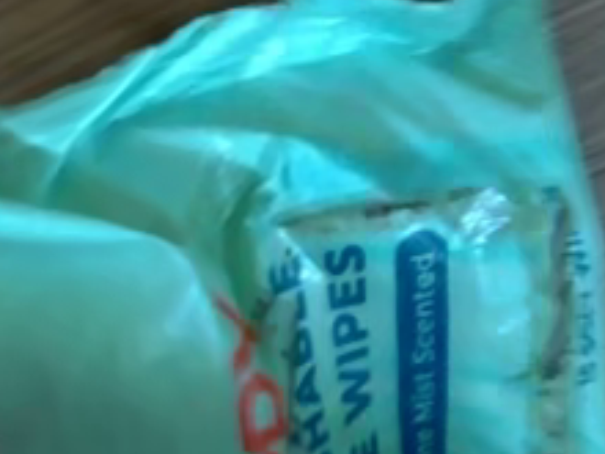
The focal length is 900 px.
Query: The surface at (521, 116) — depth?
Result: 106mm
Query: Has the surface at (554, 50) got more than 240mm of space between it and the camera? True or false?
Result: false
Query: Guess how far the surface at (427, 39) is from the lens.
Result: 104mm
Query: What's the camera's distance to the surface at (37, 427)?
Result: 102mm
Query: What's the range from the camera to the surface at (232, 287)?
Result: 95mm
